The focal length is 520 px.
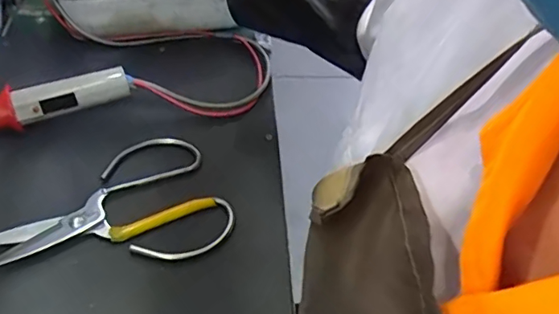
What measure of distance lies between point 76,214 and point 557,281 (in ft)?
1.137

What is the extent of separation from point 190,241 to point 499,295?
28.5 centimetres

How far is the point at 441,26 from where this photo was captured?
24.0 cm

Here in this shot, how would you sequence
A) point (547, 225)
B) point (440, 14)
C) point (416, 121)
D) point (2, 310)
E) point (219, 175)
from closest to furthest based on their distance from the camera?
point (547, 225)
point (416, 121)
point (440, 14)
point (2, 310)
point (219, 175)

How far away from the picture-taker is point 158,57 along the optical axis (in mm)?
553

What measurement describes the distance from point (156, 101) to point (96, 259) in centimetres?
17.0

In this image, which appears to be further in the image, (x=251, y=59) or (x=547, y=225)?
(x=251, y=59)

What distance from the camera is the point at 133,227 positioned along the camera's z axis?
408 millimetres

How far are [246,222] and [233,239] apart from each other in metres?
0.020

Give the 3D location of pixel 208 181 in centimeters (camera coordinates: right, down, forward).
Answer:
(-6.4, 2.2, 46.0)

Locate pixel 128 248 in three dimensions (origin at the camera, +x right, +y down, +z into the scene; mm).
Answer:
(-120, 73, 400)

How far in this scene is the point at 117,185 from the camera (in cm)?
43.0

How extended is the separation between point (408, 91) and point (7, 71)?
41.5 centimetres

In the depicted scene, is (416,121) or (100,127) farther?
(100,127)

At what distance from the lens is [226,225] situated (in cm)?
42.1

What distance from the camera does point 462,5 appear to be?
0.769ft

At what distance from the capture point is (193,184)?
45.7 cm

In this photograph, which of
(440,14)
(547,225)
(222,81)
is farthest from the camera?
(222,81)

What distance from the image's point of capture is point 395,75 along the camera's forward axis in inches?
10.01

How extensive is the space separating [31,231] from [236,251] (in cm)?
16.4

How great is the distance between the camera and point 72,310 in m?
0.362

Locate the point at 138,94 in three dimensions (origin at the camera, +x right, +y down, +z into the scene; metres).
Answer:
(-0.135, -0.060, 0.486)

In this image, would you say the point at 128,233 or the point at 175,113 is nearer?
the point at 128,233
